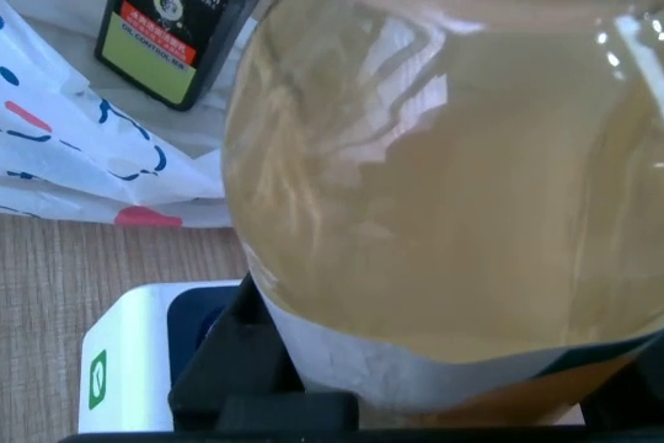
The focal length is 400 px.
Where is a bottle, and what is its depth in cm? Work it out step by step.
Position in the image: (166, 38)
Edges: (95, 55), (226, 55)
Size in the image = 226 - 95 = 131 px
True size ≈ 7.7 cm
Depth = focal length * true size / size in the image = 400 * 7.7 / 131 = 23.5 cm
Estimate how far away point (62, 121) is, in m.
0.13
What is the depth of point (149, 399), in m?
0.10
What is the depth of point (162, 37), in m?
0.22
